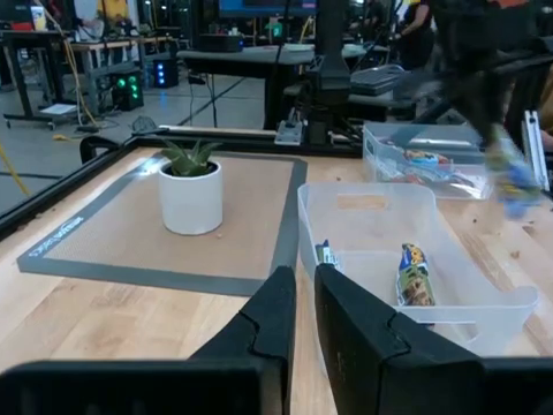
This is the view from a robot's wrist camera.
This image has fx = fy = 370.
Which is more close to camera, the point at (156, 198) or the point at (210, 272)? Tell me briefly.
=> The point at (210, 272) is closer.
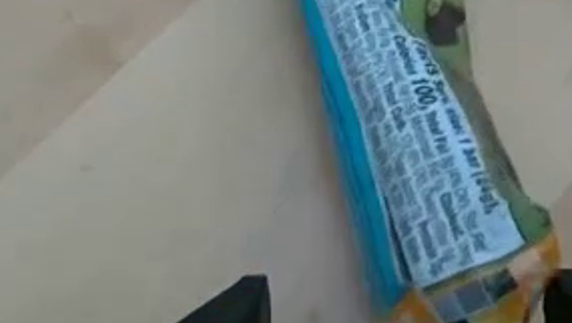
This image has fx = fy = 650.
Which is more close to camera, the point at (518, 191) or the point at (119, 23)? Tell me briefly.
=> The point at (518, 191) is closer.
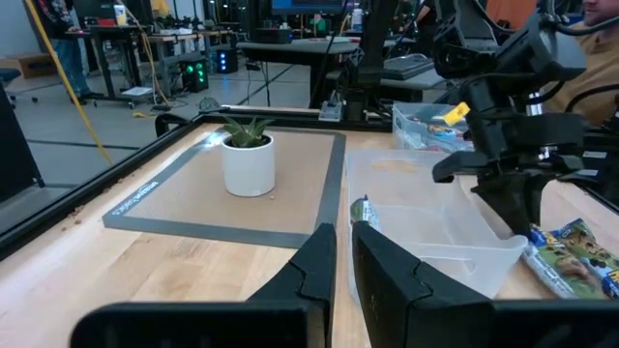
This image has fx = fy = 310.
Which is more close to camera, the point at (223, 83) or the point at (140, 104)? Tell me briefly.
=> The point at (140, 104) is closer.
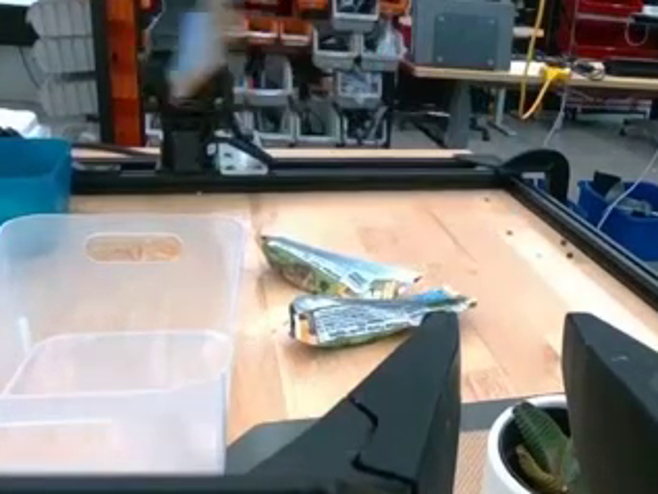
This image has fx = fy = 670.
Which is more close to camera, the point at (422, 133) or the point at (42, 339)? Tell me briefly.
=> The point at (42, 339) is closer.
